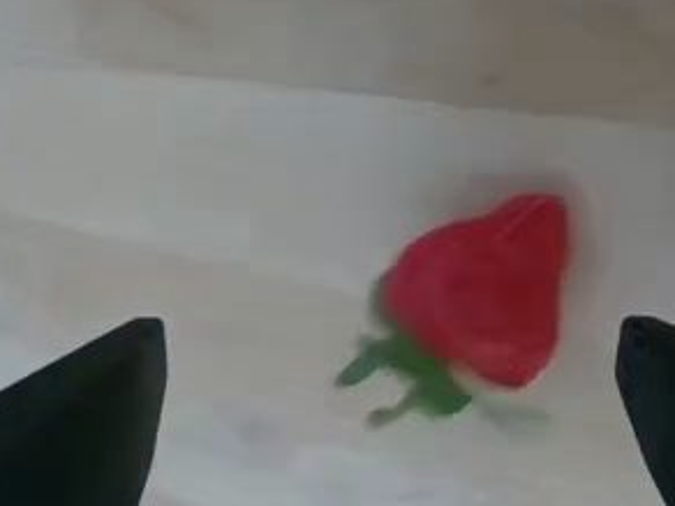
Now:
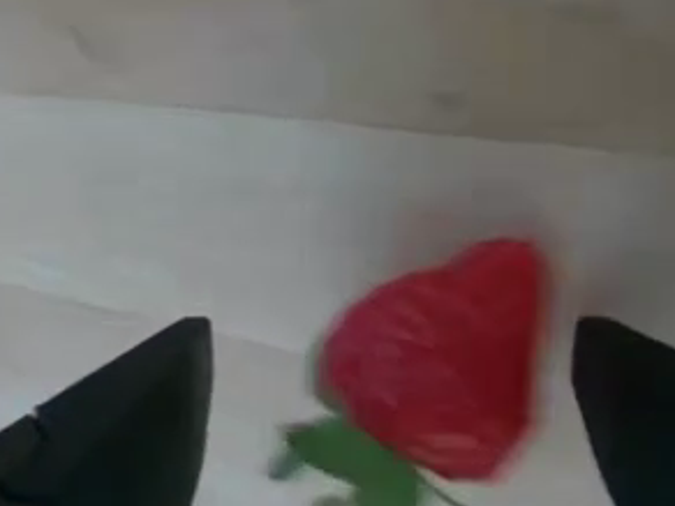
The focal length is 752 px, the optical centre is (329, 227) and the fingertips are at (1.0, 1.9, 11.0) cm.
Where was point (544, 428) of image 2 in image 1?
[567, 344]
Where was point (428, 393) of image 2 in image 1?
[474, 313]
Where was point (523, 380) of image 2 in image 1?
[552, 305]
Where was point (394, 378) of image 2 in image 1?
[444, 301]
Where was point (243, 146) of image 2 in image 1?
[312, 116]
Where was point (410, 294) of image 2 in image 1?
[455, 238]
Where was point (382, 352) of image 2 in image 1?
[433, 282]
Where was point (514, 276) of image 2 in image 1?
[545, 224]
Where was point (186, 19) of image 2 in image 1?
[269, 9]
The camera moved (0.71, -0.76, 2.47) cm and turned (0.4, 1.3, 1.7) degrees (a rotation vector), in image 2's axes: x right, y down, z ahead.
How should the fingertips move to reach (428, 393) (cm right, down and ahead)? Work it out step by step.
Match in image 1: (474, 313)
Lens distortion: small
With the camera's turn undone = (474, 313) rotated by (-0.4, -1.3, -1.7) degrees = (459, 314)
Parallax in y = 314 − 393 = -79 px
Pixels from centre = 314 − 227 = 87 px
Depth = (focal length × move down − pixels from centre × move ahead) / parallax = (752 × (-0.76) − 87 × 2.47) / (-79) = (-571.52 − 214.89) / (-79) = -786.41 / (-79) = 10.0 cm
Right of the camera = (x − centre x) × depth / focal length = (428 − 329) × 10.0 / 752 = 1.3 cm
Down from the camera = (y − centre y) × depth / focal length = (393 − 227) × 10.0 / 752 = 2.2 cm
Offset = (right, down, depth) − fingertips = (1.3, 2.2, 10.0) − (1.0, 1.9, 11.0) = (0.3, 0.3, -1.0) cm
Between the fingers? yes
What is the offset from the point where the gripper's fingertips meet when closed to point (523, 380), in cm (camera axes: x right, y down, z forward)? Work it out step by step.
Match in image 1: (552, 305)
Lens distortion: small
With the camera's turn undone = (552, 305) rotated by (-0.4, -1.3, -1.7) degrees = (536, 303)
Parallax in y = 303 − 380 = -77 px
Pixels from centre = 303 − 227 = 76 px
Depth = (focal length × move down − pixels from centre × move ahead) / parallax = (752 × (-0.76) − 76 × 2.47) / (-77) = (-571.52 − 187.72) / (-77) = -759.24 / (-77) = 9.9 cm
Right of the camera = (x − centre x) × depth / focal length = (523 − 329) × 9.9 / 752 = 2.6 cm
Down from the camera = (y − centre y) × depth / focal length = (380 − 227) × 9.9 / 752 = 2.0 cm
Offset = (right, down, depth) − fingertips = (2.6, 2.0, 9.9) − (1.0, 1.9, 11.0) = (1.6, 0.1, -1.1) cm
Between the fingers? yes
